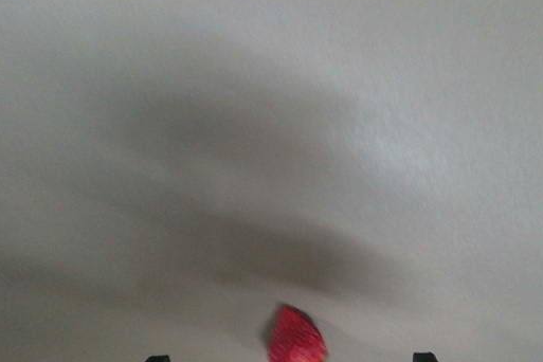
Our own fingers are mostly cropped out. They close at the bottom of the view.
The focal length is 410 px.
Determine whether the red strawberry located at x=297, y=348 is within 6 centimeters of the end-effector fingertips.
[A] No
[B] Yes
B
